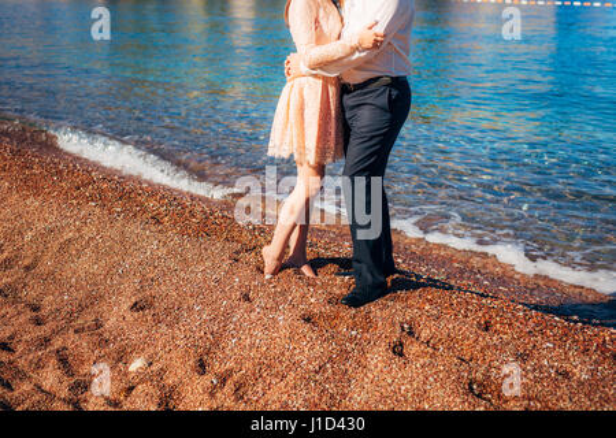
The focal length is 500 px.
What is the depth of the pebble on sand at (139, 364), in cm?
318.7
